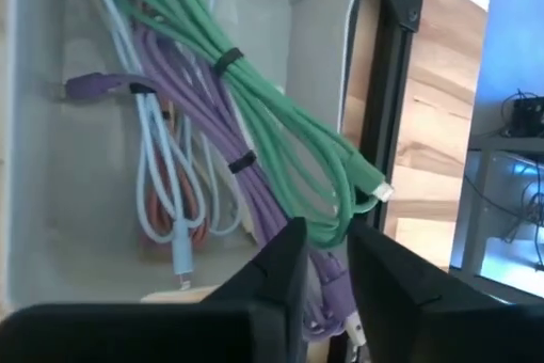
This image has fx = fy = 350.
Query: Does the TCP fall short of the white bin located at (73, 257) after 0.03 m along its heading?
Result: yes
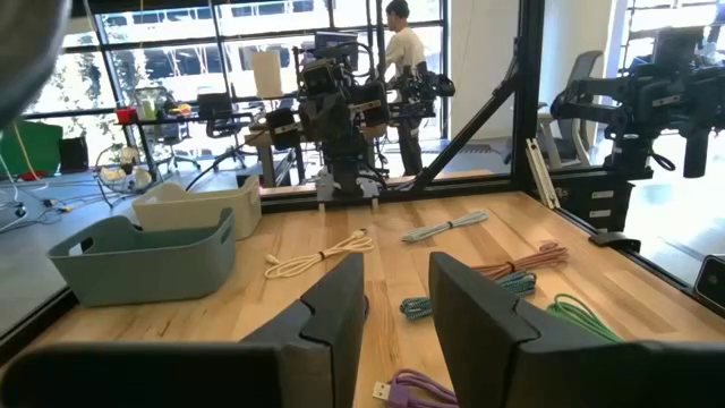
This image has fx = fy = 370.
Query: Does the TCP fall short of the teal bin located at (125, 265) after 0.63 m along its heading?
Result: no
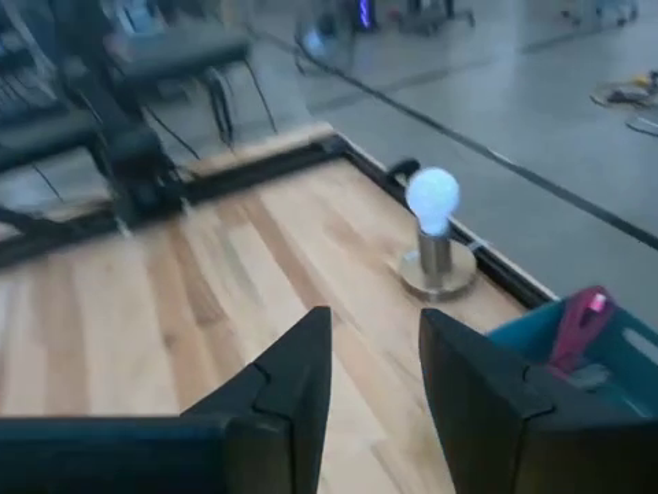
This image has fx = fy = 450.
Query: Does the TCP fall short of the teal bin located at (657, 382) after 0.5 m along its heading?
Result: no
